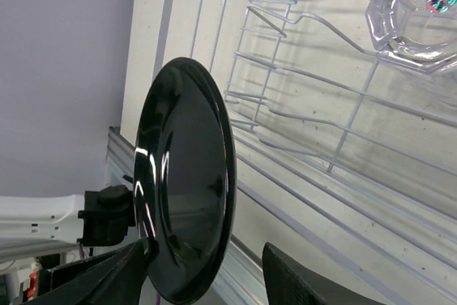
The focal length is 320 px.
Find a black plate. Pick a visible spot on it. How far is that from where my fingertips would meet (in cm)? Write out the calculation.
Where the fingertips would meet: at (201, 238), depth ≈ 14.9 cm
Black plate: at (184, 182), depth ≈ 19.7 cm
Forward = object depth − fingertip depth = 19.7 − 14.9 = 4.8 cm
Right of the fingertips ≈ -1.1 cm
Down from the fingertips ≈ -2.8 cm
Distance = √(forward² + right² + down²) = √(4.8² + (-1.1)² + (-2.8)²) = 5.7 cm
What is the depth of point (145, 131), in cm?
23.9
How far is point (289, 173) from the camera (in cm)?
35.1
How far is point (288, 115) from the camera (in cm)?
34.4
